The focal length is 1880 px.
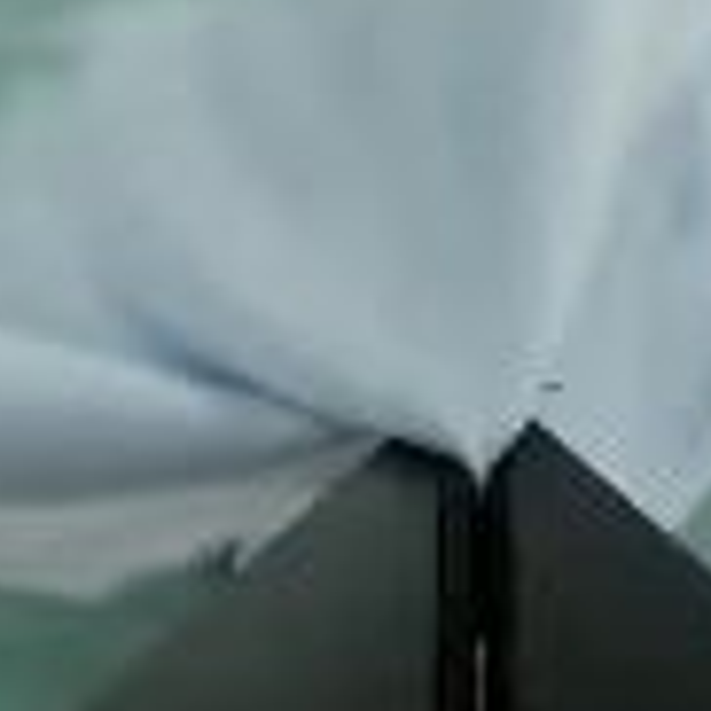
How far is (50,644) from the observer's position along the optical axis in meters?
0.452

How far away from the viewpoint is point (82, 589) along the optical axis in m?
0.458

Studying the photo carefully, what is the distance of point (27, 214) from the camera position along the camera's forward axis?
0.462m

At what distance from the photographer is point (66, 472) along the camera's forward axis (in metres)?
0.451

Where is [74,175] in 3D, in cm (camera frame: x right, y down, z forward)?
(-7.0, -4.5, 47.0)

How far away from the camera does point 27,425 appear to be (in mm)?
445

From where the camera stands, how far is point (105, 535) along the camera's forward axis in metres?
0.461

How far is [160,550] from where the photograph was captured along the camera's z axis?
0.469 metres

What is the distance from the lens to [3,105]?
1.519 feet

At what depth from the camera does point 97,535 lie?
1.511 feet
